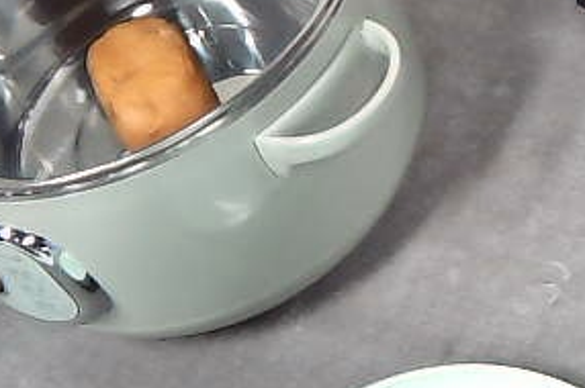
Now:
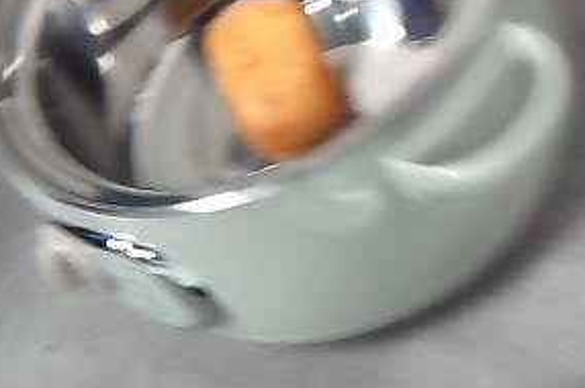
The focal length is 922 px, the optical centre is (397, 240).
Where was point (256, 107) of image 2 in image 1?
[133, 112]
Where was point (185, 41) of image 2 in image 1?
[72, 66]
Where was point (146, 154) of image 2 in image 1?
[28, 168]
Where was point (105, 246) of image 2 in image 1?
out of view
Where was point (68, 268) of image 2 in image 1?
out of view
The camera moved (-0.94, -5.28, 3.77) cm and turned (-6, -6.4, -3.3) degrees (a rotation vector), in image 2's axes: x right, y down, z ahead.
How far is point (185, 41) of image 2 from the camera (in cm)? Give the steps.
Same point in image 1: (72, 66)
Lens distortion: small
Corrected for the turn = (72, 66) rotated by (6, 6.4, 3.3) degrees = (190, -45)
Parallax in y = -45 - 41 = -86 px
Pixels from centre = -45 - 240 = -285 px
Depth = (focal length * move down - pixels from centre * move ahead) / parallax = (922 * (-5.28) - (-285) * 3.77) / (-86) = (-4868.16 - (-1074.45)) / (-86) = -3793.71 / (-86) = 44.1 cm
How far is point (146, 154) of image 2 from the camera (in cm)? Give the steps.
Same point in image 1: (28, 168)
Lens distortion: small
Corrected for the turn = (28, 168) rotated by (6, 6.4, 3.3) degrees = (146, 56)
Parallax in y = 56 - 154 = -98 px
Pixels from centre = 56 - 240 = -184 px
Depth = (focal length * move down - pixels from centre * move ahead) / parallax = (922 * (-5.28) - (-184) * 3.77) / (-98) = (-4868.16 - (-693.68)) / (-98) = -4174.48 / (-98) = 42.6 cm
